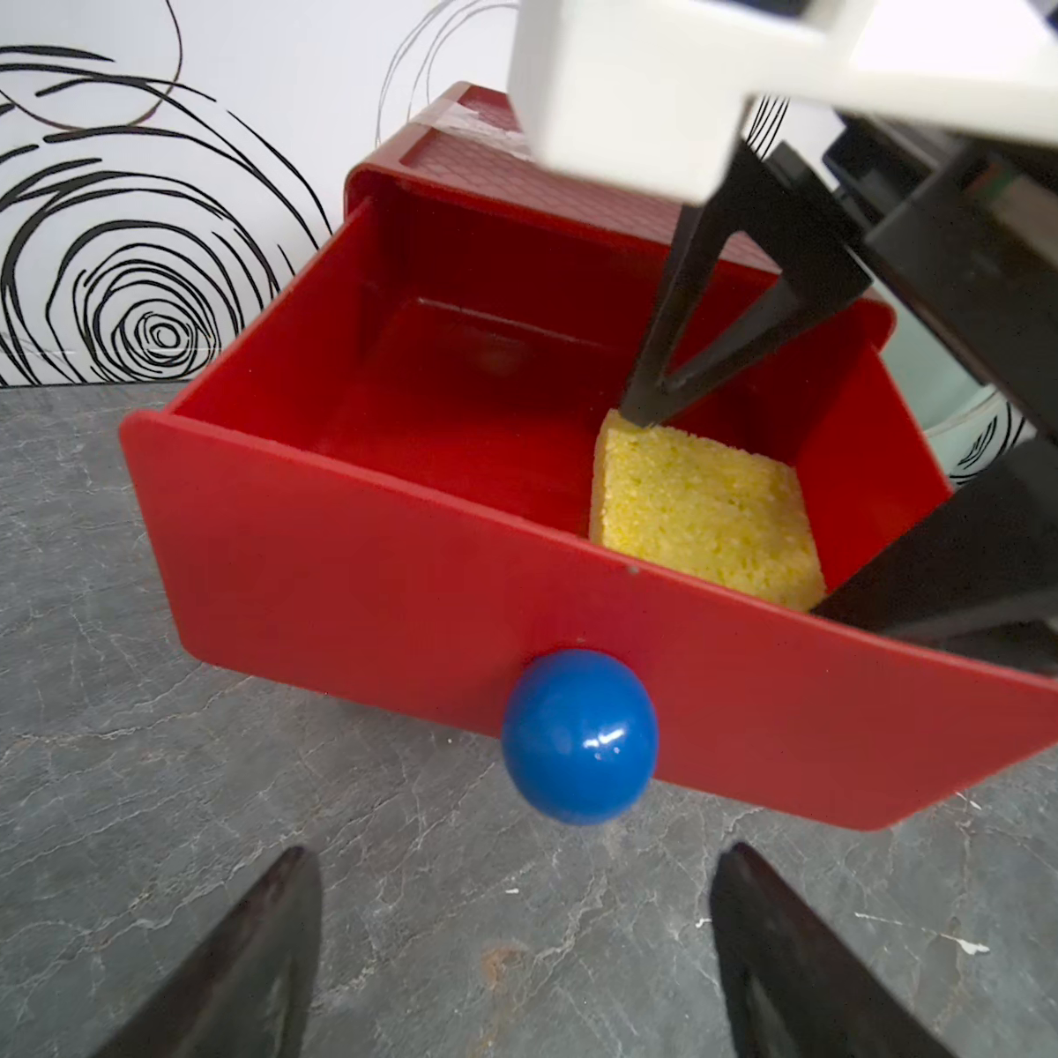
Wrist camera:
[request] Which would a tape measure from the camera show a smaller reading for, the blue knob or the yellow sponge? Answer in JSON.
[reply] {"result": "the blue knob"}
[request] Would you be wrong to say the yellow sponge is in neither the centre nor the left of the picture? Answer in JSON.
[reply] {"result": "no"}
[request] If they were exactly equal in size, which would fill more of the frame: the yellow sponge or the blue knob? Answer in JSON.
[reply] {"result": "the blue knob"}
